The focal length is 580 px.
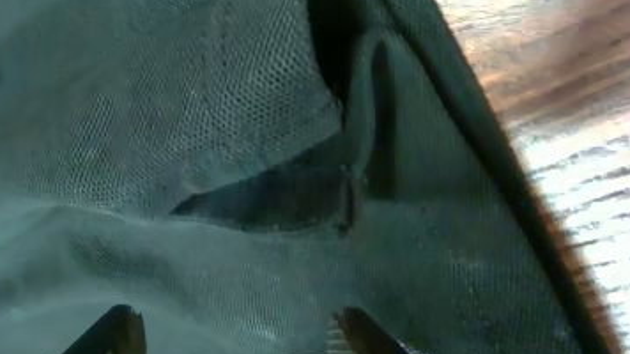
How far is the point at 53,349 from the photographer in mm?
194

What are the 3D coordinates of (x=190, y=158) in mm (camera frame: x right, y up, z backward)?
(-26, 4, -116)

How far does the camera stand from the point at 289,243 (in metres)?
0.135

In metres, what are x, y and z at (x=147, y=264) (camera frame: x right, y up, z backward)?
(-0.046, -0.024, -0.154)

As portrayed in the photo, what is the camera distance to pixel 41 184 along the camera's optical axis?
13.5cm

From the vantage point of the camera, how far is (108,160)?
123 mm

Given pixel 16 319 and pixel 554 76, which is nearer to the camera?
pixel 554 76

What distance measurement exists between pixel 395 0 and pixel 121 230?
95mm

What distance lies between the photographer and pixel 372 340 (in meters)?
0.082

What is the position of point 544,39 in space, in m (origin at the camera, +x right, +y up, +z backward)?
(0.038, 0.023, -0.101)

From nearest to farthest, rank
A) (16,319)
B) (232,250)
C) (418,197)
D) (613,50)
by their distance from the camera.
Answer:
(613,50), (418,197), (232,250), (16,319)

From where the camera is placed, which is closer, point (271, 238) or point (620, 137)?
point (620, 137)

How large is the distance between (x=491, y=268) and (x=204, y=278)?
6.9 cm

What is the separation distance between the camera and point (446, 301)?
0.417 ft

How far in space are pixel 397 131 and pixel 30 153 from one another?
89 mm

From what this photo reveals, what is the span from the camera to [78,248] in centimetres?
16.1

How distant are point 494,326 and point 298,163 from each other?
5.2 centimetres

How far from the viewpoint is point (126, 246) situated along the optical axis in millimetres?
155

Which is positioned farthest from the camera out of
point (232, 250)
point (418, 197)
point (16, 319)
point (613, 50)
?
point (16, 319)

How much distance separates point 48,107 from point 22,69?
1.6cm

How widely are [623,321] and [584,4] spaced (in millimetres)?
63

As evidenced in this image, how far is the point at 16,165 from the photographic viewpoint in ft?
0.455

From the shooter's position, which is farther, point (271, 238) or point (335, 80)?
point (271, 238)
